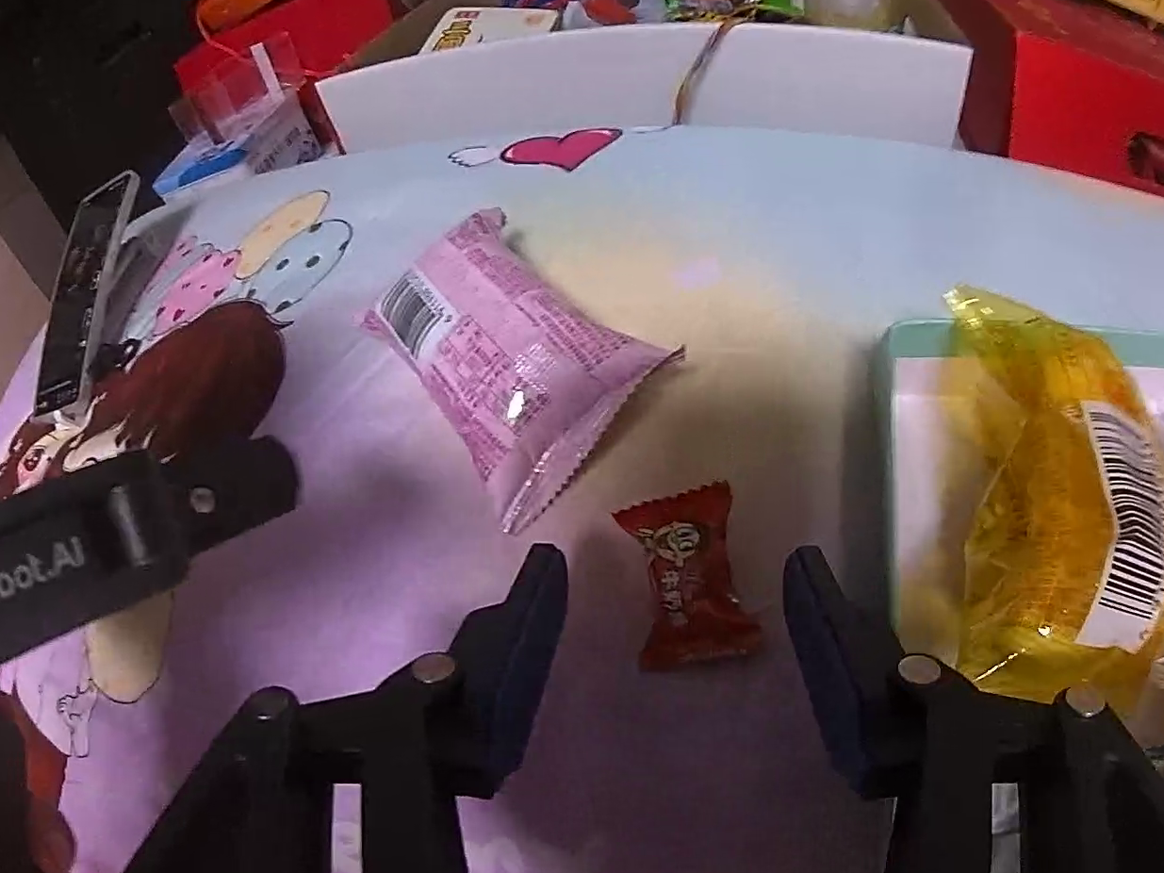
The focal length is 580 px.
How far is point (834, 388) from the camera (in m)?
0.167
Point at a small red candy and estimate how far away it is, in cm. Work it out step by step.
Position in the image: (687, 579)
Endpoints: (670, 495), (703, 664)
Size in the image = sqrt((703 - 670)^2 + (664 - 495)^2) = 172 px
True size ≈ 4.1 cm
Depth = focal length * true size / size in the image = 580 * 4.1 / 172 = 13.8 cm
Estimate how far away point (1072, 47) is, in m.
0.233
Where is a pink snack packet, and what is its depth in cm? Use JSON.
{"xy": [514, 359], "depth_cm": 14.3}
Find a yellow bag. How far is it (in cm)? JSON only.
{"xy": [1037, 485], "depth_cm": 10.2}
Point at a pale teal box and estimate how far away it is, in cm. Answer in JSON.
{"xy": [904, 344], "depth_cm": 14.5}
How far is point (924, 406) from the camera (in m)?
0.154
